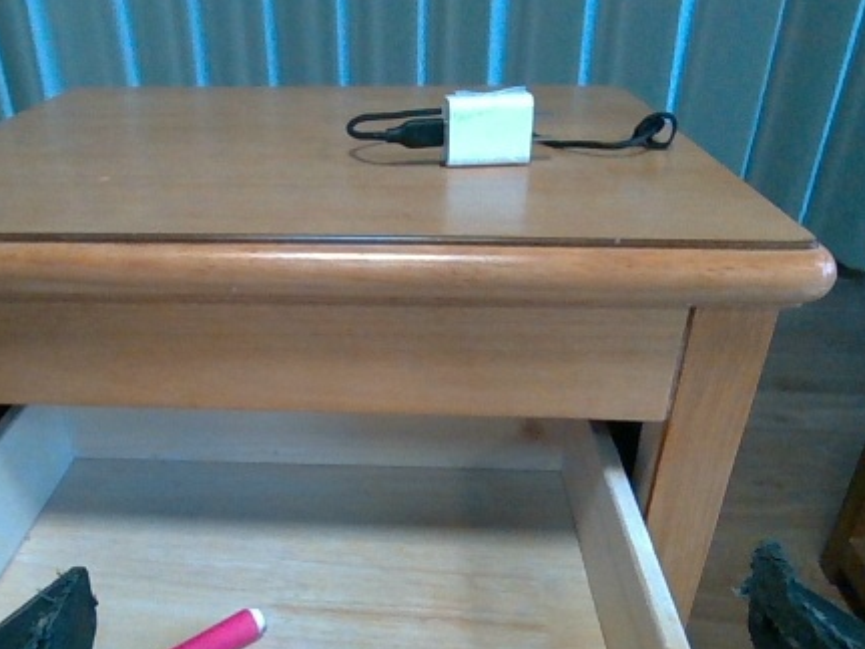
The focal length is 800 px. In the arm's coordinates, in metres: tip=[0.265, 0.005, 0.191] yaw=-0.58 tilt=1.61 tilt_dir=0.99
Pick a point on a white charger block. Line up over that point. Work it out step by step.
White charger block: at (488, 125)
Going straight down, the gripper lands: below the picture
Offset right in the picture ≈ 0.072 m
Offset up in the picture ≈ 0.389 m
Picture right, in the arm's axes = (cos(yaw), sin(yaw)) = (cos(-0.58), sin(-0.58)) = (0.836, -0.548)
Picture up, in the arm's axes = (-sin(yaw), cos(yaw)) = (0.548, 0.836)
Move = offset right · picture right + offset up · picture up = 0.072 · (0.836, -0.548) + 0.389 · (0.548, 0.836) = (0.273, 0.286) m
Target = tip + move = (0.265, 0.005) + (0.273, 0.286) = (0.538, 0.291) m
Distance to move = √(0.273² + 0.286²) = 0.395 m
Already lined up (within 0.02 m)? 0.395 ≥ 0.02, so no
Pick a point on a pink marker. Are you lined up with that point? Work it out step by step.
Pink marker: at (197, 643)
Going straight down, the gripper lands: below the picture
Offset right in the picture ≈ -0.089 m
Offset up in the picture ≈ 0.222 m
Picture right, in the arm's axes = (cos(yaw), sin(yaw)) = (cos(-0.58), sin(-0.58)) = (0.836, -0.548)
Picture up, in the arm's axes = (-sin(yaw), cos(yaw)) = (0.548, 0.836)
Move = offset right · picture right + offset up · picture up = -0.089 · (0.836, -0.548) + 0.222 · (0.548, 0.836) = (0.047, 0.234) m
Target = tip + move = (0.265, 0.005) + (0.047, 0.234) = (0.312, 0.239) m
Distance to move = √(0.047² + 0.234²) = 0.239 m
Lined up (within 0.02 m)? 0.239 ≥ 0.02, so no
